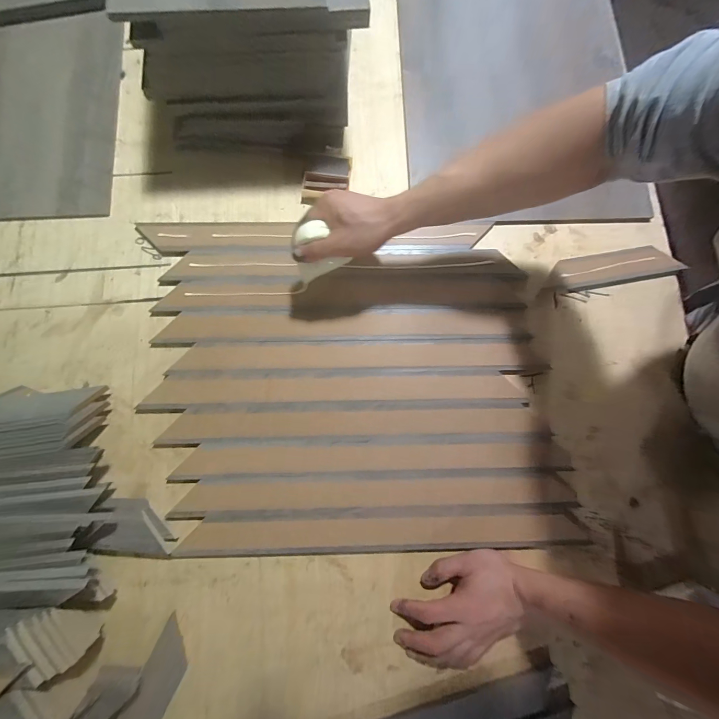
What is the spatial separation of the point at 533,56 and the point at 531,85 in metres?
0.058

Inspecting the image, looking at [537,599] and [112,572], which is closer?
[537,599]

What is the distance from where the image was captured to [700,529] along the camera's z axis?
42.3 centimetres

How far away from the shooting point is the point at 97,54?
0.539 metres

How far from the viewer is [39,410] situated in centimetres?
41.5

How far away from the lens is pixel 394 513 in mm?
419

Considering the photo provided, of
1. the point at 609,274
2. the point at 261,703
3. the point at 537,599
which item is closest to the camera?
the point at 537,599

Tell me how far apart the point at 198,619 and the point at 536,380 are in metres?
0.537

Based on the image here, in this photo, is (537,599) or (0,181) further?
(0,181)

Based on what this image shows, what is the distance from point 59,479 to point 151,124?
1.604 feet

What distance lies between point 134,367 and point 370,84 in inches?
22.83

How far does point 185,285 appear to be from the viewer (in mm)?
463

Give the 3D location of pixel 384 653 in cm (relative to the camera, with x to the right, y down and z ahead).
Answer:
(3.0, 36.1, 40.0)

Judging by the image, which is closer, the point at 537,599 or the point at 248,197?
the point at 537,599

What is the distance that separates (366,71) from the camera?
54.2 cm

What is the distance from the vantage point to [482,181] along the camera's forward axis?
13.10 inches

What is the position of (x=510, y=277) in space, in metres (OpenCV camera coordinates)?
(0.221, -0.119, 0.476)

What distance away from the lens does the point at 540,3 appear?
22.86 inches

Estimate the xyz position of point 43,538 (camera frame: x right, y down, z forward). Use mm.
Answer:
(-346, 196, 357)

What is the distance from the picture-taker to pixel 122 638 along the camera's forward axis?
390 mm

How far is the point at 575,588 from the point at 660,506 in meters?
0.211

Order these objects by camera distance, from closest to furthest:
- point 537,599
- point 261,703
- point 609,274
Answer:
point 537,599 → point 261,703 → point 609,274

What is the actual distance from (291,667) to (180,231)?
59.7cm
